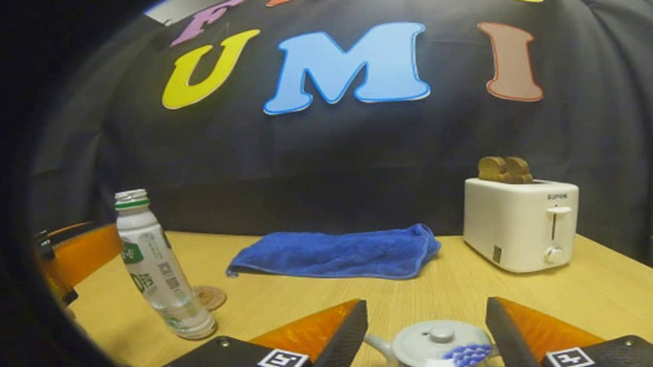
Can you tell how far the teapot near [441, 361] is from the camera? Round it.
10 centimetres.
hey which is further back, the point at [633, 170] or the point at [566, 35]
The point at [566, 35].
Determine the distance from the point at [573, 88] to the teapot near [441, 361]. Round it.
74 centimetres.
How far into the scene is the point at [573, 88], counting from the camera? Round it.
41 centimetres.
